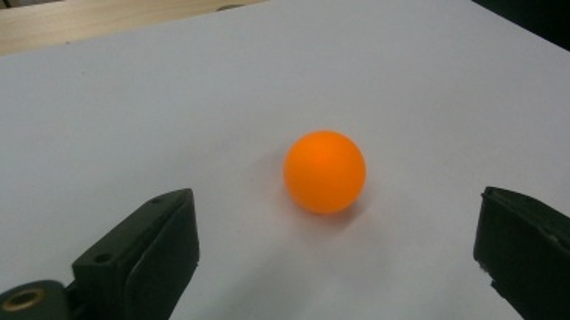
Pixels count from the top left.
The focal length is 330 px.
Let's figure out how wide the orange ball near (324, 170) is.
roughly 3.8 cm
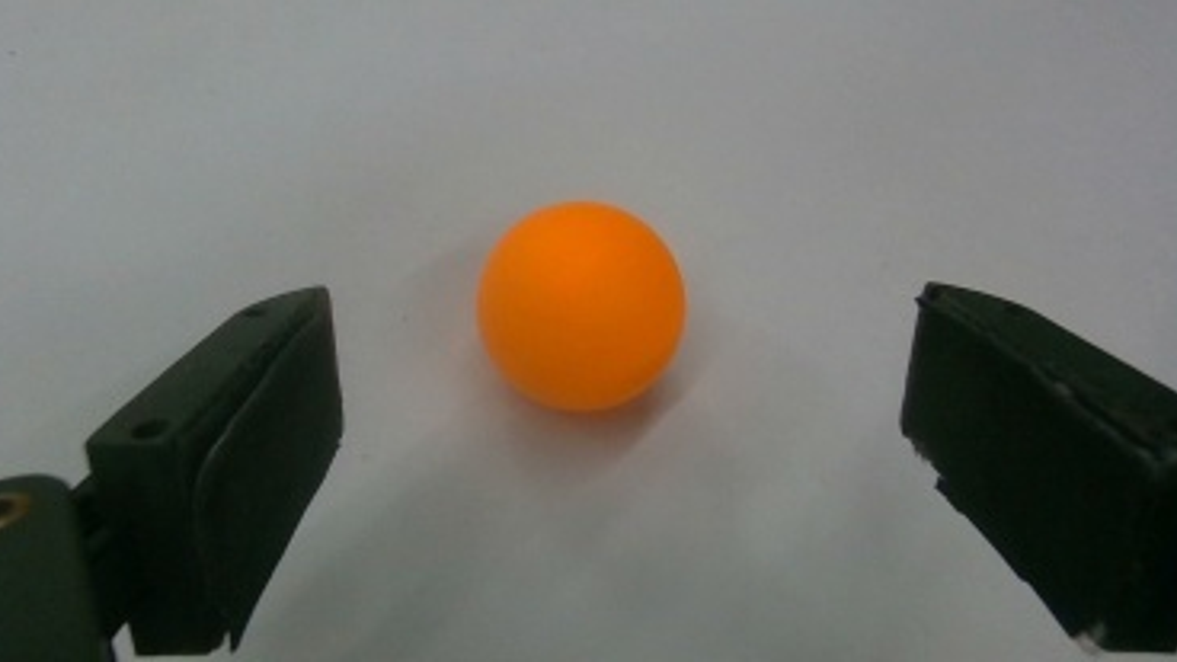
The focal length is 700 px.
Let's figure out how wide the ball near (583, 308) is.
roughly 3.8 cm
